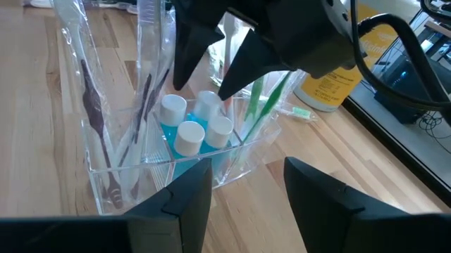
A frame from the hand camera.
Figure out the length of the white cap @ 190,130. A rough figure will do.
about 0.03 meters

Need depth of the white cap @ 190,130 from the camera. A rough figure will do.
about 0.18 meters

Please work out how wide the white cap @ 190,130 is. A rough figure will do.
about 0.02 meters

